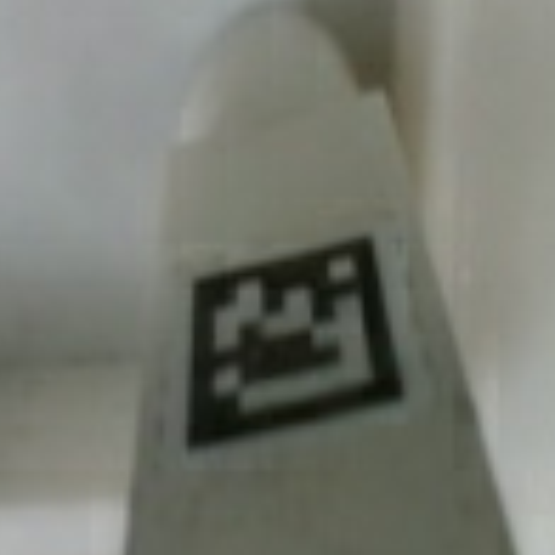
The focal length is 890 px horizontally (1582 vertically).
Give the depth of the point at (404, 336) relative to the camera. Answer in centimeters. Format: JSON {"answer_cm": 8.7}
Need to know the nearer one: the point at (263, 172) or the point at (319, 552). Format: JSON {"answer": "point at (319, 552)"}
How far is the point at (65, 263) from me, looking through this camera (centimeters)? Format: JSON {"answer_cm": 15.5}
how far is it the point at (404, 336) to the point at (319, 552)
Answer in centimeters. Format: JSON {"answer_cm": 2.0}
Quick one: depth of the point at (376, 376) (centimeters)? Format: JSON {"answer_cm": 8.4}
